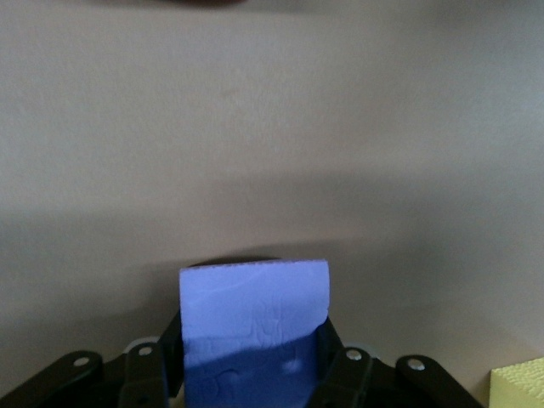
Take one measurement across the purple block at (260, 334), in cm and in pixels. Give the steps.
Physical size ≈ 5.1 cm
Endpoints: (182, 334), (314, 334)
Size in the image = 314 − 182 = 132 px
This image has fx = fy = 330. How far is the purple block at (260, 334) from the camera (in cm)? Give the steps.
Depth = focal length × physical size / size in the image = 330 × 5.1 / 132 = 12.7 cm
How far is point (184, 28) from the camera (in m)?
0.163
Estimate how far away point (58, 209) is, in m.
0.156
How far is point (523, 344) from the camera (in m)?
0.264
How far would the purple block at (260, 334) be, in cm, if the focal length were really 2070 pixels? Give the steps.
Depth = focal length × physical size / size in the image = 2070 × 5.1 / 132 = 80.0 cm
